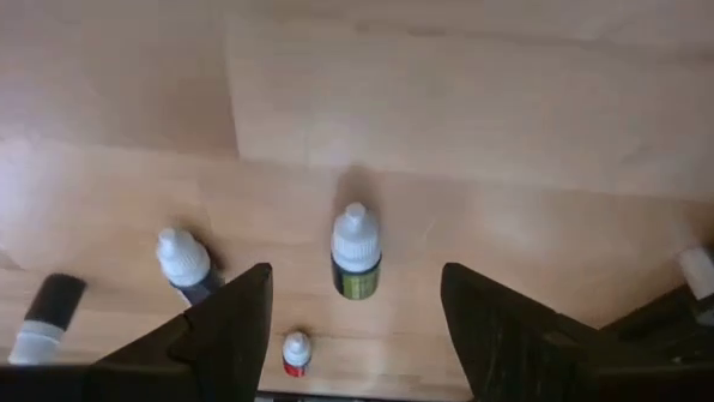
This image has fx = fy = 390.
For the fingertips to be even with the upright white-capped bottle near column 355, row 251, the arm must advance 2 cm.
